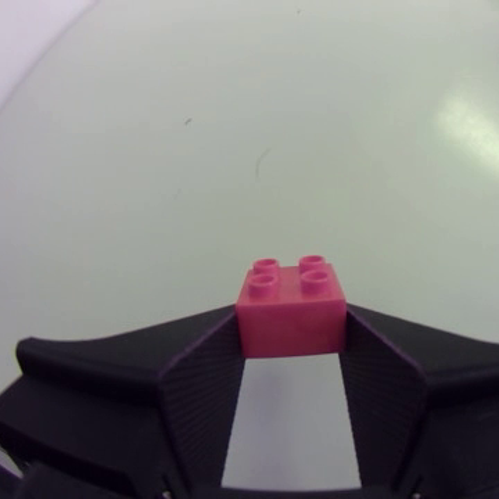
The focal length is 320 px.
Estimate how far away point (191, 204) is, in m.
0.208
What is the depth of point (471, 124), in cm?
17.8
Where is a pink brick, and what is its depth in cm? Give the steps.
Position in the image: (291, 300)
Edge pixels: (236, 311), (345, 302)
Size in pixels = √((345 - 236)² + (311 - 302)²) = 109 px
True size ≈ 3.3 cm
Depth = focal length · true size / size in pixels = 320 · 3.3 / 109 = 9.7 cm
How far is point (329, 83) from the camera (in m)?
0.210
